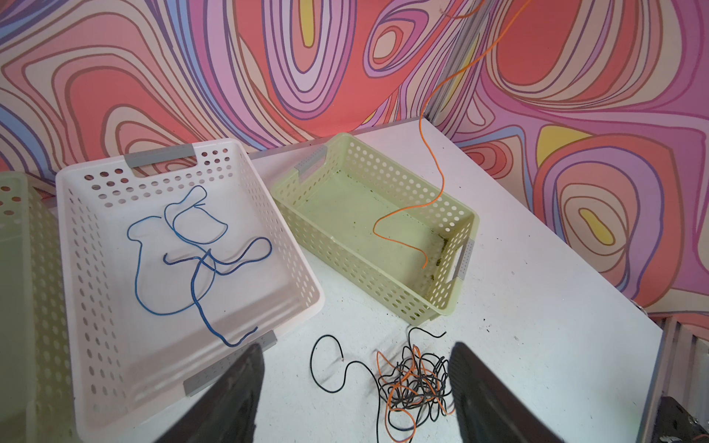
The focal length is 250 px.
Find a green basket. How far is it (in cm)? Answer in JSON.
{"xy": [333, 196], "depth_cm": 48.8}
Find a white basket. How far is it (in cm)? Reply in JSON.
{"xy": [136, 353], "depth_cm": 27.6}
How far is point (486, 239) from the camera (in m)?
0.526
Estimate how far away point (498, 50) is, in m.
0.624
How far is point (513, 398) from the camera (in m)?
0.067
